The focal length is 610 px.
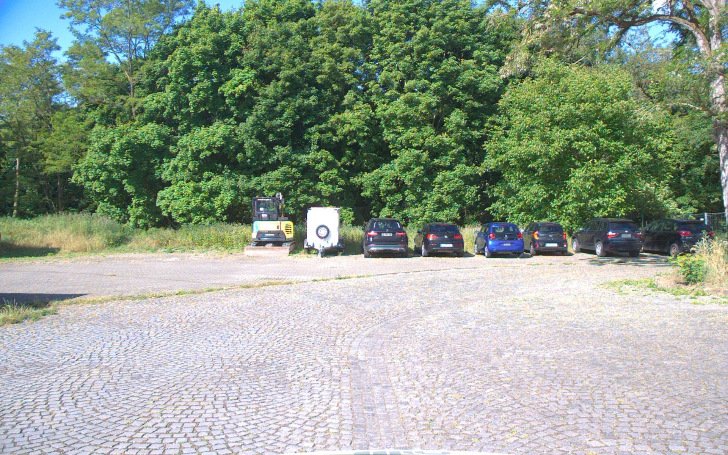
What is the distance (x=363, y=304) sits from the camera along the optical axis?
37.6 ft

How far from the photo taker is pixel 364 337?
847 cm

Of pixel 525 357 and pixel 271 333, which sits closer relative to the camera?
pixel 525 357

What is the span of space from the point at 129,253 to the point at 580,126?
79.9 feet

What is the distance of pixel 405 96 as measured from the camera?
3778 centimetres

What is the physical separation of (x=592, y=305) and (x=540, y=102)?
2593 centimetres

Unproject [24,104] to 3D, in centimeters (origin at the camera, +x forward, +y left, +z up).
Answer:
(4444, 2504, 830)

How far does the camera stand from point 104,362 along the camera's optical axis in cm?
686

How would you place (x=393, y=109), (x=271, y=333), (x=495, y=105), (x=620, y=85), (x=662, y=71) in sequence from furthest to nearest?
(x=495, y=105) > (x=393, y=109) > (x=620, y=85) > (x=662, y=71) > (x=271, y=333)

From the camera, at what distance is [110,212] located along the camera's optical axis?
1517 inches

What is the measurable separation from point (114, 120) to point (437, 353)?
140ft

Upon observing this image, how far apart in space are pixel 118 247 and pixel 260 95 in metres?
12.7

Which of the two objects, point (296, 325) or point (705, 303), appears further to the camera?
point (705, 303)

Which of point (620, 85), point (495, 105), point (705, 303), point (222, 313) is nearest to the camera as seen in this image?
point (222, 313)

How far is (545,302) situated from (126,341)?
738 centimetres

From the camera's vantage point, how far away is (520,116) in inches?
1441

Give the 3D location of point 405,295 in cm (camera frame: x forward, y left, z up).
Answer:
(1284, -75, -144)

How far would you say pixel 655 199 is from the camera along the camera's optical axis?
1736 inches

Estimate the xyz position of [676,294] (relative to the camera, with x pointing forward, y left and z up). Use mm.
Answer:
(12913, -6458, -1419)

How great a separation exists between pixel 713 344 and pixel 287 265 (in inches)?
688

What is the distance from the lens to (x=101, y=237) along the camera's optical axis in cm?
2982

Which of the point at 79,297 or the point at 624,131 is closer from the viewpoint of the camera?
the point at 79,297

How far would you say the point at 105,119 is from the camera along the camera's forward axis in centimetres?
4325
